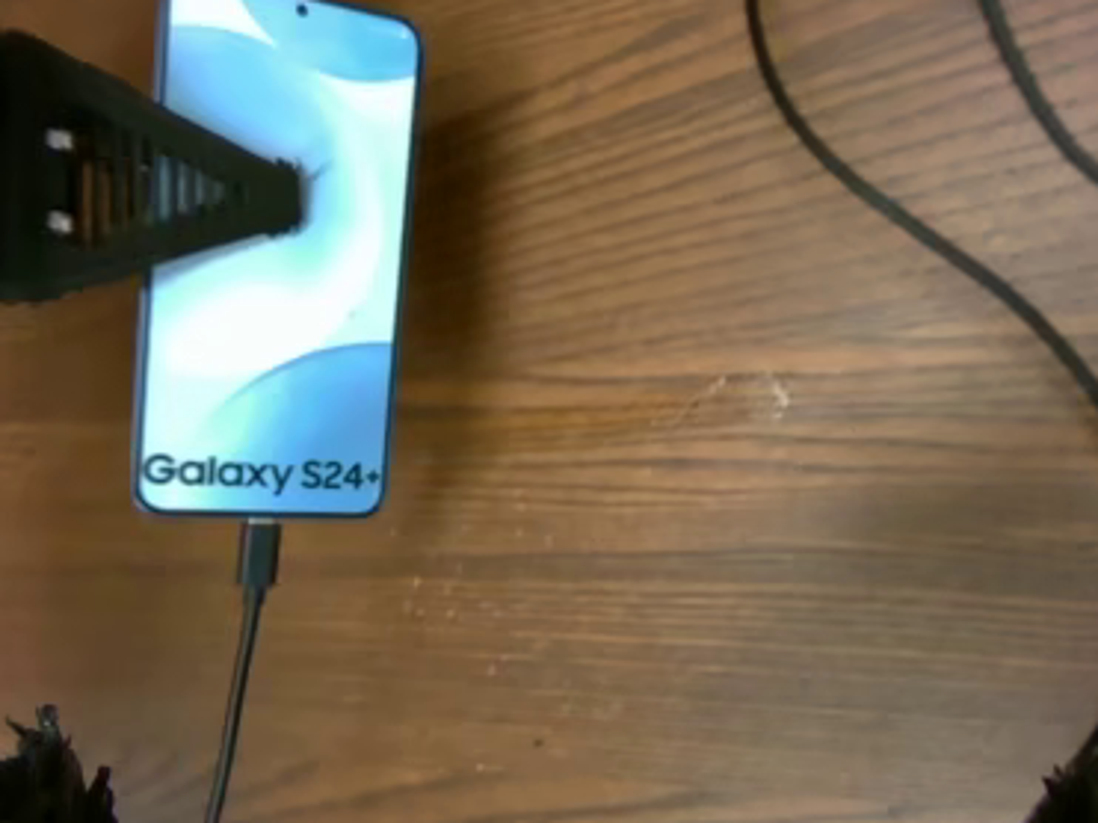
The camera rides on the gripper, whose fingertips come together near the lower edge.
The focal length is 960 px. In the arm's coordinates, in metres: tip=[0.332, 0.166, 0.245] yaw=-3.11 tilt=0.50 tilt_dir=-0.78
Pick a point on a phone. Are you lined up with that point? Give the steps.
Phone: at (285, 66)
Spot straight below the gripper: (854, 499)
Error right in the picture ~ -0.160 m
Error up in the picture ~ 0.134 m
Picture right, in the arm's axes = (cos(yaw), sin(yaw)) = (cos(-3.11), sin(-3.11)) = (-1.000, -0.032)
Picture up, in the arm's axes = (-sin(yaw), cos(yaw)) = (0.032, -1.000)
Move = error right * picture right + error up * picture up = -0.160 * (-1.000, -0.032) + 0.134 * (0.032, -1.000) = (0.164, -0.129) m
Goal = tip + move = (0.332, 0.166) + (0.164, -0.129) = (0.496, 0.037) m
Distance to move = sqrt(0.164**2 + (-0.129)**2) = 0.209 m
Lined up (within 0.02 m)? 0.209 >= 0.02, so no
